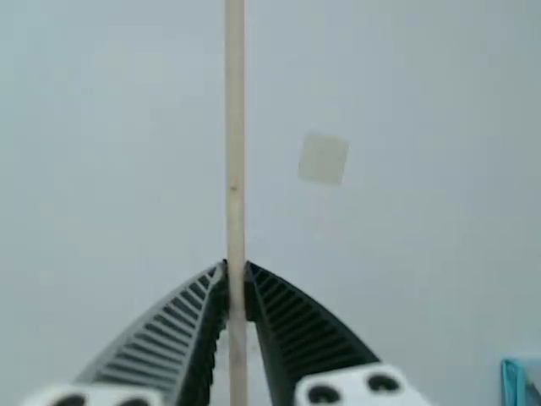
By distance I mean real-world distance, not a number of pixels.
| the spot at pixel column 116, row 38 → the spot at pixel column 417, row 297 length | 15.1 in |
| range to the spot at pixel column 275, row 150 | 14.5 in |
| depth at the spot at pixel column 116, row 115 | 13.3 in |
